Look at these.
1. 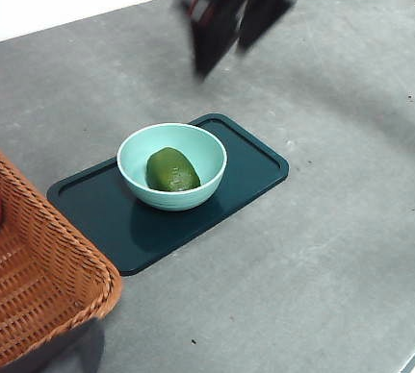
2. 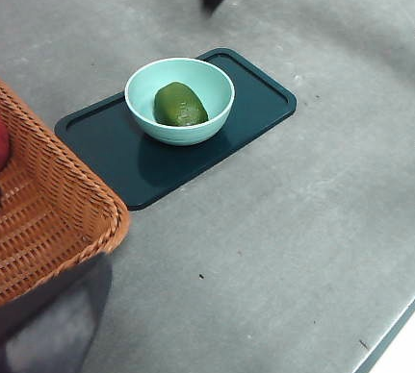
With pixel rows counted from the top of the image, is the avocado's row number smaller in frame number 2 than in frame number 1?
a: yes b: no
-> a
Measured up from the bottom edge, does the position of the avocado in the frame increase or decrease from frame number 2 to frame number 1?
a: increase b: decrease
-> b
